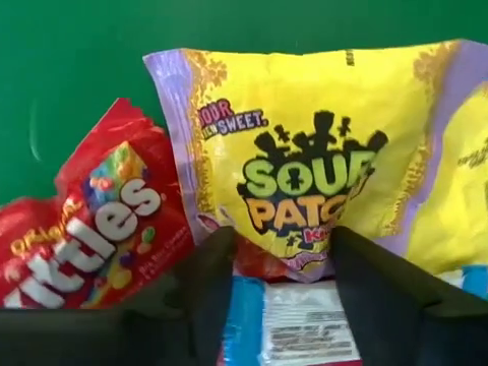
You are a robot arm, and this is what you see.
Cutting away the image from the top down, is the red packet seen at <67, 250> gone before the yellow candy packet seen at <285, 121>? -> No.
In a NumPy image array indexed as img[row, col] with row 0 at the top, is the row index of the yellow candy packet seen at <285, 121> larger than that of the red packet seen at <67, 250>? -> No.
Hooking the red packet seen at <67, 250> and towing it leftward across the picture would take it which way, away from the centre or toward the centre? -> Away from the centre.
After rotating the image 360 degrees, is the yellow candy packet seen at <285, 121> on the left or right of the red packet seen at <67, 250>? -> Right.
